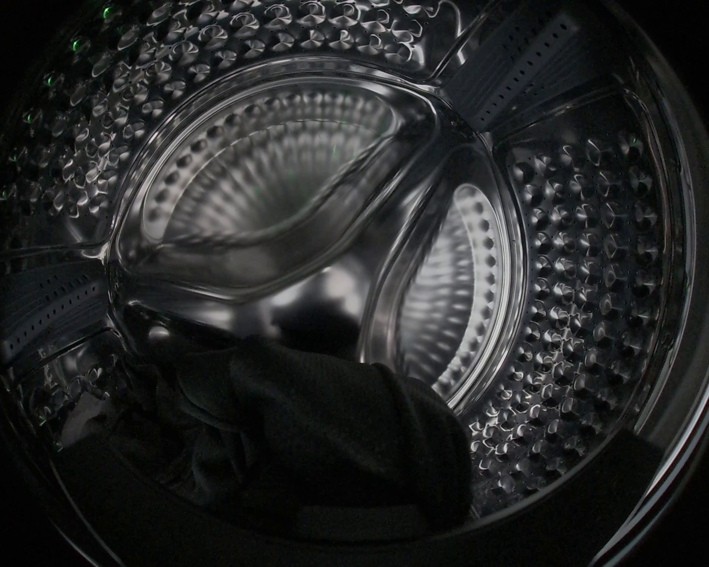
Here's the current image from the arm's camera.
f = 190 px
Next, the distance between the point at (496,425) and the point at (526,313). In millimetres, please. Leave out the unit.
145
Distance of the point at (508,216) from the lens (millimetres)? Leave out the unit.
188
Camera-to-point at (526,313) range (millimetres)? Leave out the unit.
188
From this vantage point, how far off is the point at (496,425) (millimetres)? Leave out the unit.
167
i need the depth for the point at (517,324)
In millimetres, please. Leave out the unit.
197
